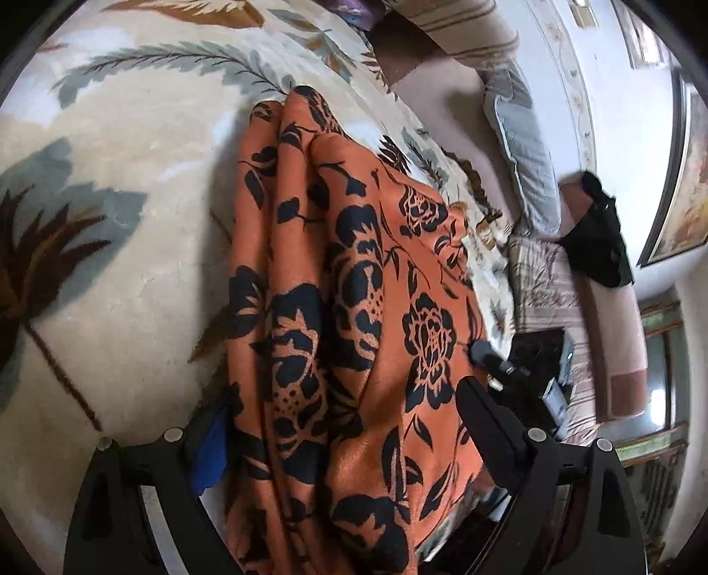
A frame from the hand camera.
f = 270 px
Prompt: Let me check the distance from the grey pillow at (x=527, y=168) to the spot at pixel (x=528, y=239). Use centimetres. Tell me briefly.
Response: approx 34.7cm

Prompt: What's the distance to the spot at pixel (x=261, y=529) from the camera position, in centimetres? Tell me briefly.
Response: 6.9cm, roughly.

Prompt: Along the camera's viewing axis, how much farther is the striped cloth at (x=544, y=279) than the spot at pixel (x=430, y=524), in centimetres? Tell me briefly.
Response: The striped cloth at (x=544, y=279) sits 66.0cm further back.

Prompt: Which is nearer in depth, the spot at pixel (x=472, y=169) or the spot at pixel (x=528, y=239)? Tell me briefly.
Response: The closer one is the spot at pixel (x=472, y=169).

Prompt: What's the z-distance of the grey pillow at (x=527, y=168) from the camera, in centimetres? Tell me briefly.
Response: The camera is 50.8cm from the grey pillow at (x=527, y=168).

